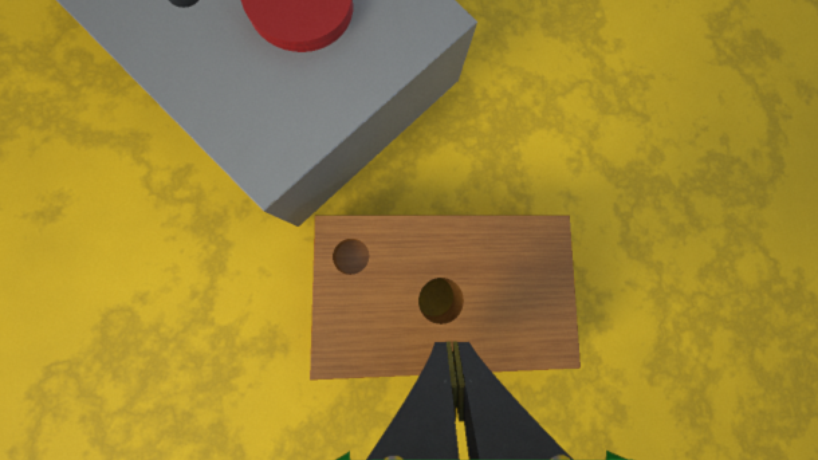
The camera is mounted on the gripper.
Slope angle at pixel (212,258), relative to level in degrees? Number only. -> 0
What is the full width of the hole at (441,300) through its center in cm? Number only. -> 2.2
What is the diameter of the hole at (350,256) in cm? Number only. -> 1.8
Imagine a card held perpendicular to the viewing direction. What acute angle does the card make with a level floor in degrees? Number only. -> 7
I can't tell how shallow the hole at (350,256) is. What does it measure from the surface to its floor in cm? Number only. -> 1.0
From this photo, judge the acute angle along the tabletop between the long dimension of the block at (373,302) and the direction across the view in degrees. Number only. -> 0
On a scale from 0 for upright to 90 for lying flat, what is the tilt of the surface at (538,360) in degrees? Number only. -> 90
